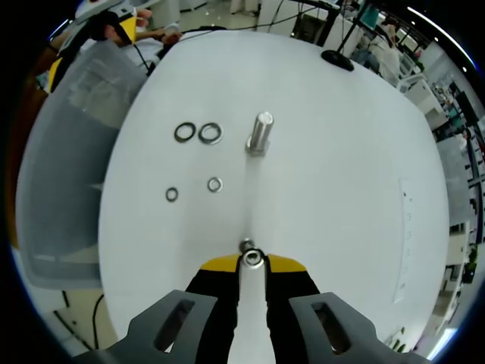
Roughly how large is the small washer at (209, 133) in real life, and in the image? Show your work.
Actual span: about 3.5 cm
Endpoints: (198, 133), (223, 133)
Span in pixels = 223 - 198 = 25 px
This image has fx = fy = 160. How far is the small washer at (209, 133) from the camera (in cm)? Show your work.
Distance from the camera = focal length * actual span / span in pixels = 160 * 3.5 / 25 = 22.4 cm
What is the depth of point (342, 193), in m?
0.212
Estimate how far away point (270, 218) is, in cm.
19.4
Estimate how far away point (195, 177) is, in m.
0.199
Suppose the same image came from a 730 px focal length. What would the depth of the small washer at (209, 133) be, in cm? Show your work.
Distance from the camera = focal length * actual span / span in pixels = 730 * 3.5 / 25 = 102.2 cm
